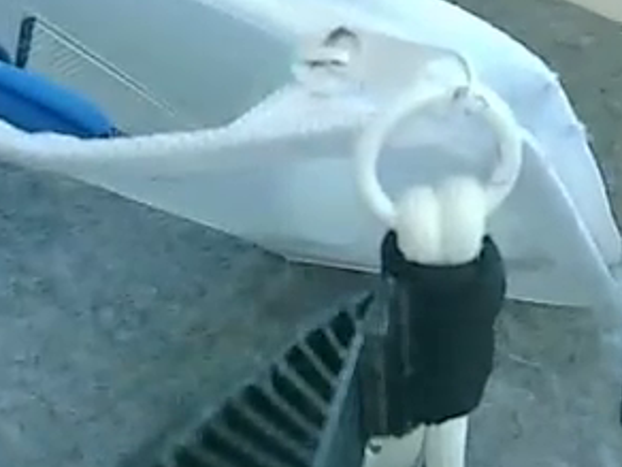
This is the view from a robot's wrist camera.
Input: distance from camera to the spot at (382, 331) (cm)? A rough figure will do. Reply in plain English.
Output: The distance between the lens and the spot at (382, 331) is 12 cm.
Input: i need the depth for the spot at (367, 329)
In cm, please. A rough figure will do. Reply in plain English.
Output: The spot at (367, 329) lies at roughly 12 cm from the camera.
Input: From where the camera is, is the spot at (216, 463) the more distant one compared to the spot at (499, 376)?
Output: no
